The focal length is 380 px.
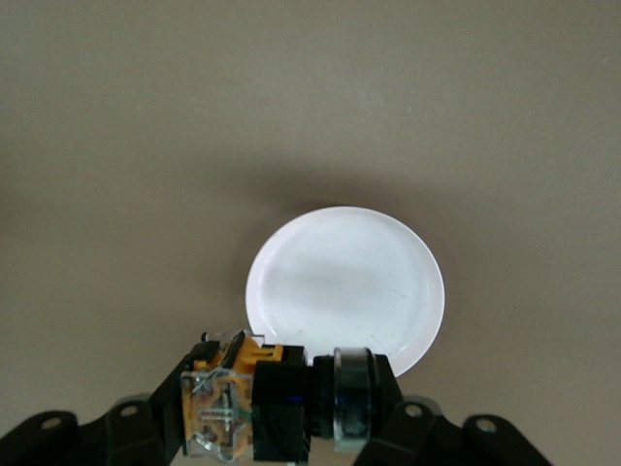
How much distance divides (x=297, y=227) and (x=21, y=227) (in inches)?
10.89

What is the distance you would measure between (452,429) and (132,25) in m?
0.372

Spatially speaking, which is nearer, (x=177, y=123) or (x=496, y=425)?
(x=496, y=425)

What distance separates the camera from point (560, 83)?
12.18 inches

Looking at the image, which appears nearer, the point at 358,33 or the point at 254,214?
the point at 358,33

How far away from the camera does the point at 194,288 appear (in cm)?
37.5

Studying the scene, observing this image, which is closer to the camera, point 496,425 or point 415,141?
point 496,425

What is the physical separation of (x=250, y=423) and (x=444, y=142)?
0.927ft

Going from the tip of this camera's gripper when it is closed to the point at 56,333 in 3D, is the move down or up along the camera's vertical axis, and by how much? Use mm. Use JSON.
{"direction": "down", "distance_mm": 46}

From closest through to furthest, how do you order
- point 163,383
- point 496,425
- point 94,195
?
point 496,425 → point 163,383 → point 94,195

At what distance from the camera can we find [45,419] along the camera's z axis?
4.13 inches

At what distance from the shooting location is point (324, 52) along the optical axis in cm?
31.5

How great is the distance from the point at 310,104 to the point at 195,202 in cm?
13.9

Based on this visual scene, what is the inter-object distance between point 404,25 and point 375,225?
0.552ft

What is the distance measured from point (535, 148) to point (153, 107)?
1.107 ft

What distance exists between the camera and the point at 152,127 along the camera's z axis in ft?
1.111

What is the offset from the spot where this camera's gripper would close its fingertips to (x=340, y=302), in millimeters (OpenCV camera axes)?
(37, 6, 202)

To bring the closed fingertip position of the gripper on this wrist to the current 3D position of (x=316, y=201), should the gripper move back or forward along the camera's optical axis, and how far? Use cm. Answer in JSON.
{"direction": "forward", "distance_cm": 18.2}

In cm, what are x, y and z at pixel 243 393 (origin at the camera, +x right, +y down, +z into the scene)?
(-2.3, 5.2, 12.2)

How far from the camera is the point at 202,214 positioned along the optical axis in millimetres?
355

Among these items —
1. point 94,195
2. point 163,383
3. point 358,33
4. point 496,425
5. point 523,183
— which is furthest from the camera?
point 94,195

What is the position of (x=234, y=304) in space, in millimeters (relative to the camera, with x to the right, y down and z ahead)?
(-79, 70, 376)

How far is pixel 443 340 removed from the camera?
14.64 inches

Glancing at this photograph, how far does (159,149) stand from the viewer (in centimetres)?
34.3

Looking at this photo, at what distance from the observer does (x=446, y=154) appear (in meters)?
0.329

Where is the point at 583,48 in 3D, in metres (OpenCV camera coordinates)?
(0.220, -0.151, 0.302)

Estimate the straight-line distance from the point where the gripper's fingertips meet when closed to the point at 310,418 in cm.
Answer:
4.0
